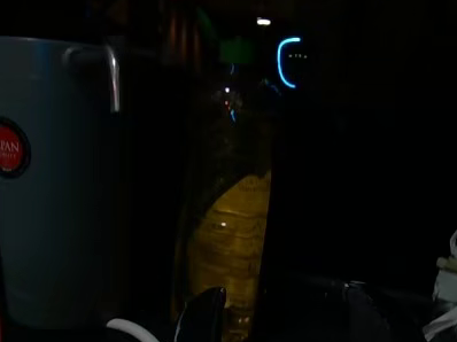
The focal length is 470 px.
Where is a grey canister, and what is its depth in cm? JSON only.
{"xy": [49, 93], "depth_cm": 34.8}
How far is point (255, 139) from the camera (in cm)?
38.4
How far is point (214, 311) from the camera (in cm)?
9.1
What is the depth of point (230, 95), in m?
0.375
